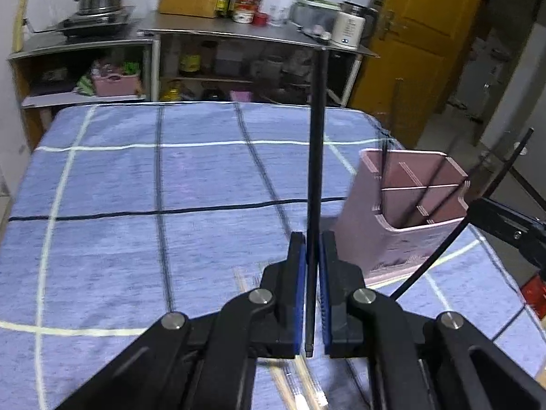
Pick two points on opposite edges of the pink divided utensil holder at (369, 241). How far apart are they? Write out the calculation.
True span ≈ 14.0 cm
Edge pixels: (397, 265), (403, 150)
Span in the image = √((403 − 397)² + (265 − 150)²) = 115 px
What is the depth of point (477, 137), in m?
2.89
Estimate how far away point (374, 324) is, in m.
0.07
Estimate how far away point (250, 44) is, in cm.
146.5
